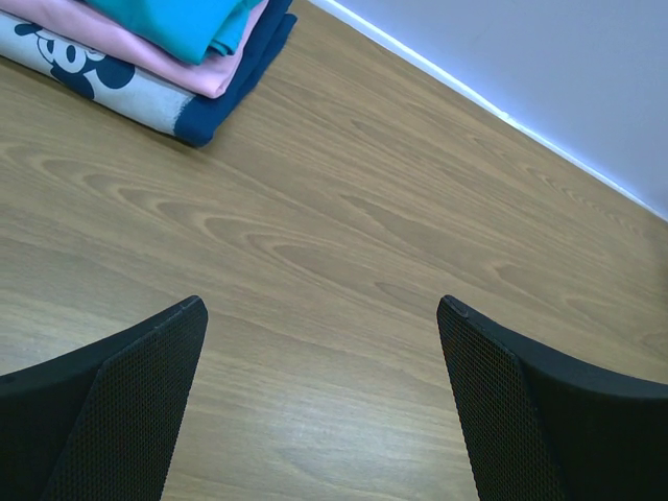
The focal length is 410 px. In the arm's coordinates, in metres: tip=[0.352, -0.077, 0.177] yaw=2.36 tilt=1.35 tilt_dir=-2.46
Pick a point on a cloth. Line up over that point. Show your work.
Cloth: at (73, 20)
Spot straight below the gripper: (223, 373)
Offset right in the image ≈ -0.138 m
Offset up in the image ≈ 0.213 m
Image right, in the arm's axes = (cos(yaw), sin(yaw)) = (cos(2.36), sin(2.36)) = (-0.710, 0.704)
Image up, in the arm's axes = (-sin(yaw), cos(yaw)) = (-0.704, -0.710)
Move = offset right × image right + offset up × image up = -0.138 × (-0.710, 0.704) + 0.213 × (-0.704, -0.710) = (-0.052, -0.248) m
Goal = tip + move = (0.352, -0.077) + (-0.052, -0.248) = (0.300, -0.325) m
Distance to move = √((-0.052)² + (-0.248)²) = 0.253 m
Lined up already (within 0.02 m)? 0.253 ≥ 0.02, so no
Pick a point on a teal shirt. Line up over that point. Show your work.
Teal shirt: at (189, 28)
Spot straight below the gripper: (223, 373)
Offset right in the image ≈ -0.066 m
Offset up in the image ≈ 0.205 m
Image right, in the arm's axes = (cos(yaw), sin(yaw)) = (cos(2.36), sin(2.36)) = (-0.710, 0.704)
Image up, in the arm's axes = (-sin(yaw), cos(yaw)) = (-0.704, -0.710)
Move = offset right × image right + offset up × image up = -0.066 × (-0.710, 0.704) + 0.205 × (-0.704, -0.710) = (-0.097, -0.192) m
Goal = tip + move = (0.352, -0.077) + (-0.097, -0.192) = (0.255, -0.269) m
Distance to move = √((-0.097)² + (-0.192)²) = 0.215 m
Lined up already (within 0.02 m)? 0.215 ≥ 0.02, so no
